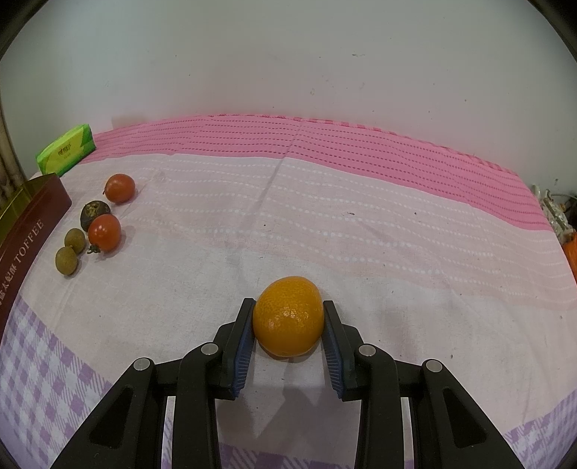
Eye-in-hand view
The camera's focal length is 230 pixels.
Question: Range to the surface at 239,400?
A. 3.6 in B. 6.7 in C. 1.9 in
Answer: A

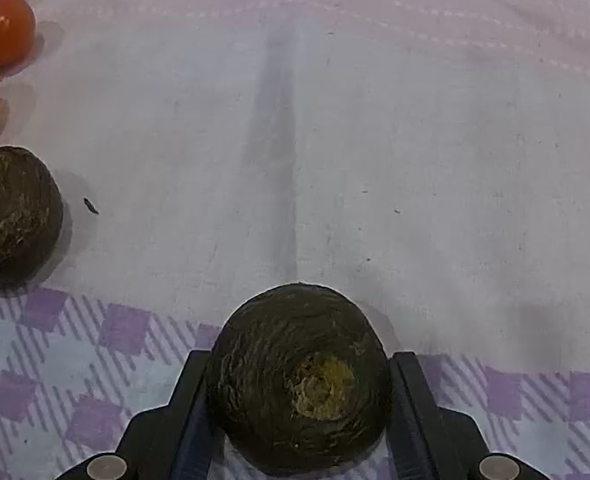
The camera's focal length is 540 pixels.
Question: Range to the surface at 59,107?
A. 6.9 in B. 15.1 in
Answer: A

